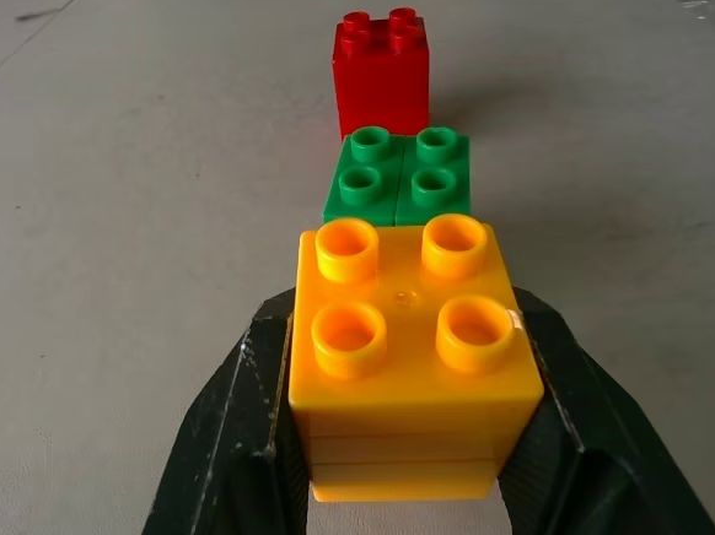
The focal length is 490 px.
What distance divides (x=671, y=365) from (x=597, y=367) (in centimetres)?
5.9

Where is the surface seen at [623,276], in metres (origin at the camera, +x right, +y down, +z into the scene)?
(0.073, 0.003, 0.133)

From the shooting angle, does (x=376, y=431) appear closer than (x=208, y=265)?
Yes

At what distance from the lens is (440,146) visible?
113mm

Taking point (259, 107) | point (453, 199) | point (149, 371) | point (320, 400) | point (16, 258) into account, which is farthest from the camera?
point (259, 107)

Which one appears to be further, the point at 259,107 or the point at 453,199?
the point at 259,107

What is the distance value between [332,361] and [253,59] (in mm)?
231

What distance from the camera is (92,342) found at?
0.442 feet

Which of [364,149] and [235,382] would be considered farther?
[364,149]

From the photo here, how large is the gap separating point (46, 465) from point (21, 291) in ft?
0.217

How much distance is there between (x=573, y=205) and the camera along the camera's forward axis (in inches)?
6.06

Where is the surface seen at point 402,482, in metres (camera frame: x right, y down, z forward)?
(0.007, 0.034, 0.076)

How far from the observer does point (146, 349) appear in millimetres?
132

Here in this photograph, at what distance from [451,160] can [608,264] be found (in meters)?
0.059

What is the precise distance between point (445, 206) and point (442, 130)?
0.093 ft

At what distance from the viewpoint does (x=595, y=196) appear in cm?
15.6

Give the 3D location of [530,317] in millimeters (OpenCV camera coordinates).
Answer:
(27, 8, 77)

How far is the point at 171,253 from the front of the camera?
157 mm

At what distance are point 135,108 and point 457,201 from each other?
0.189 metres

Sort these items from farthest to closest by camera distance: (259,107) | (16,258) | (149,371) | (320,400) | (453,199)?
(259,107)
(16,258)
(149,371)
(453,199)
(320,400)

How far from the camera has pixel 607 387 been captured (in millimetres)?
63

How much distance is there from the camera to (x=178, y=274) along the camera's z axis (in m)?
0.150

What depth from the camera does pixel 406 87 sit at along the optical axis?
0.541ft
